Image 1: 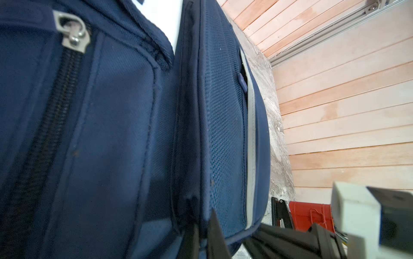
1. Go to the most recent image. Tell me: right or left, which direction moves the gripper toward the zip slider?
Left.
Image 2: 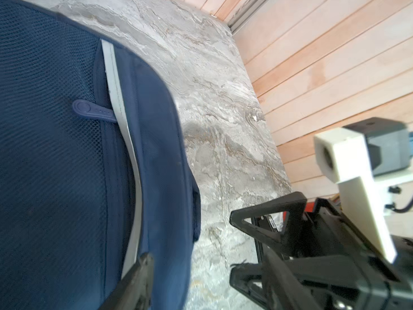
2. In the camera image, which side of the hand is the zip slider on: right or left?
Left.
